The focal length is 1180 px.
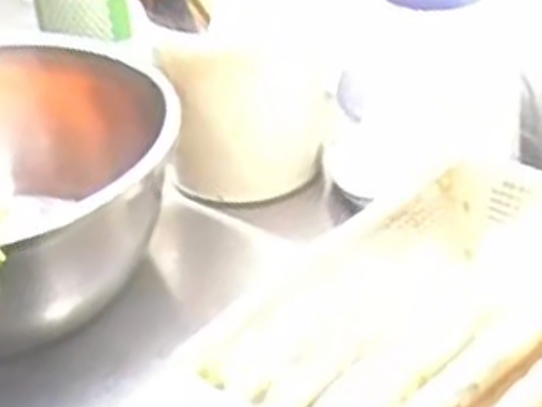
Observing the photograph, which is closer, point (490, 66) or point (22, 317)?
point (22, 317)

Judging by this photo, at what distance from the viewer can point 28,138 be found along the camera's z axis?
1115 millimetres

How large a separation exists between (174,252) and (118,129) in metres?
0.130

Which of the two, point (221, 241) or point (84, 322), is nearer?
point (84, 322)

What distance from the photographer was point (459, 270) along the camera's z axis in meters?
0.962

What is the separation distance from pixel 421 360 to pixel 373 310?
62mm

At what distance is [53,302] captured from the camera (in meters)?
0.950

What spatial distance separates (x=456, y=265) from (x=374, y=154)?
0.363 meters

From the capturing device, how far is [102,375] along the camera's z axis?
0.948 metres

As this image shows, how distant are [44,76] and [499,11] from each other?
1.365 ft

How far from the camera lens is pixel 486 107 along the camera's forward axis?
3.856 feet

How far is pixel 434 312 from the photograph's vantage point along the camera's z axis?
0.977m

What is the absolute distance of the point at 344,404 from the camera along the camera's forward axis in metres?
0.745

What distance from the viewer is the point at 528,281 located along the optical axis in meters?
0.937

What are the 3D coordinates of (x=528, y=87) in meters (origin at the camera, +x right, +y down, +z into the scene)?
(0.237, -0.106, 1.093)

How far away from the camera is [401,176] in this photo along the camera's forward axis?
134.1cm

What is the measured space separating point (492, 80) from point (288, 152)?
38.6cm

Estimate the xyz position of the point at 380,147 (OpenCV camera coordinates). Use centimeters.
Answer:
(11.9, -6.1, 129.4)

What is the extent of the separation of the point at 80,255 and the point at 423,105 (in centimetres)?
44.0

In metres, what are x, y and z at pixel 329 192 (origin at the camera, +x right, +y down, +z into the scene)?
(0.057, -0.010, 1.140)
